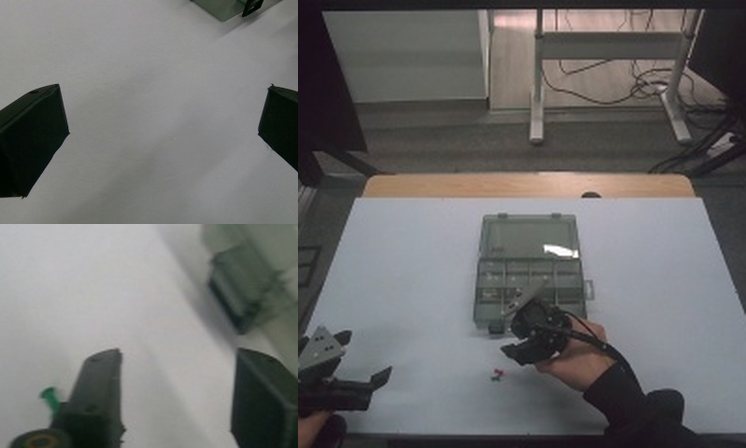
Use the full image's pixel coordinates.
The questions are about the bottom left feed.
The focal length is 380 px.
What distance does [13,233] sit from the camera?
0.183 m

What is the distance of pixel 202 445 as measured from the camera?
14.7cm

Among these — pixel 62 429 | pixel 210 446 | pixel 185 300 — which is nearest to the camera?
pixel 62 429

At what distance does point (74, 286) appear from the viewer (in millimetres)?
173

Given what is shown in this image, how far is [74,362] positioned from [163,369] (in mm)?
37

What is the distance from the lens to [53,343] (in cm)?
16.4

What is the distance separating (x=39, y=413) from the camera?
154mm

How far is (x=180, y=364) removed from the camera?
15.8 cm

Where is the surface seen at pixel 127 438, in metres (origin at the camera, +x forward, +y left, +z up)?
(0.149, 0.008, -0.041)

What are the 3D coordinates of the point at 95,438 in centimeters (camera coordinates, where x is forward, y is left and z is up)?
(7.0, 1.0, -1.9)

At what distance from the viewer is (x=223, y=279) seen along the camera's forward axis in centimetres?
14.1

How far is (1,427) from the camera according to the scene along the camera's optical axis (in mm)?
153

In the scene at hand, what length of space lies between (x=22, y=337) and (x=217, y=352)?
0.275ft

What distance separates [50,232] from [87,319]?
4.9 centimetres

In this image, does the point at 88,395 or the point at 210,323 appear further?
the point at 210,323

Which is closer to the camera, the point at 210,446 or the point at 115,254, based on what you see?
the point at 210,446

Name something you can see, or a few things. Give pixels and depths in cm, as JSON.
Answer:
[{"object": "green pushpin", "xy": [50, 397], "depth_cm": 15.2}]

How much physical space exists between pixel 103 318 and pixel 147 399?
40 mm
